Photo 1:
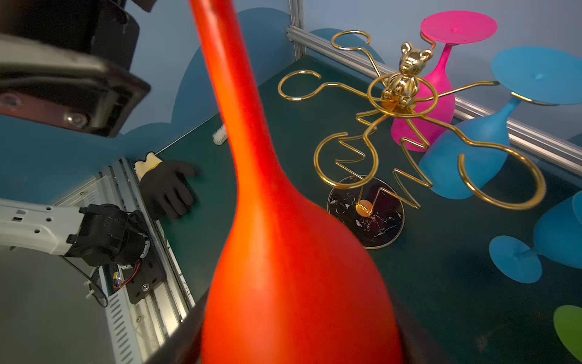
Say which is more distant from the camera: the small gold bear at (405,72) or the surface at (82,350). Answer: The surface at (82,350) lies farther out.
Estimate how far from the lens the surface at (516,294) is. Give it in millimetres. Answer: Around 342 mm.
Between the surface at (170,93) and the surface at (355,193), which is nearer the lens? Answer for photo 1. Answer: The surface at (355,193), I think.
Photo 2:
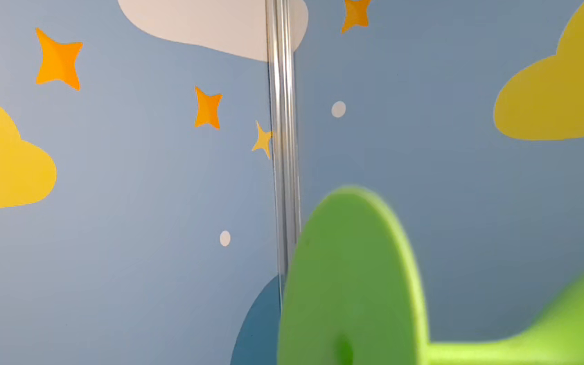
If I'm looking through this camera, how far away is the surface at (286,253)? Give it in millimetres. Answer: About 914 mm.
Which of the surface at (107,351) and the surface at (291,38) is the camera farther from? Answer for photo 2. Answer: Farther: the surface at (291,38)
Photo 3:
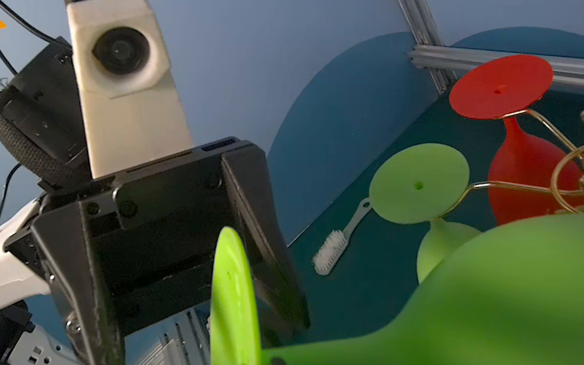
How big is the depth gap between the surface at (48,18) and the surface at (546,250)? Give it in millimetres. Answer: 459 mm farther.
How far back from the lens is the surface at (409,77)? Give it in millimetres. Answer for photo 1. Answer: That's 193 mm.
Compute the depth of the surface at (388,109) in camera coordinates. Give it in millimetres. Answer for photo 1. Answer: The depth is 215 mm.
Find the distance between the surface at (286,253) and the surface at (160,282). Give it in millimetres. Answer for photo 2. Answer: About 308 mm.
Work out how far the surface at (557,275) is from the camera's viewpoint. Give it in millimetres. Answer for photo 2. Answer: Maybe 702 mm.
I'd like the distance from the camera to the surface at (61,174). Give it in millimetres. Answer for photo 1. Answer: The camera is 570 mm from the surface at (61,174).
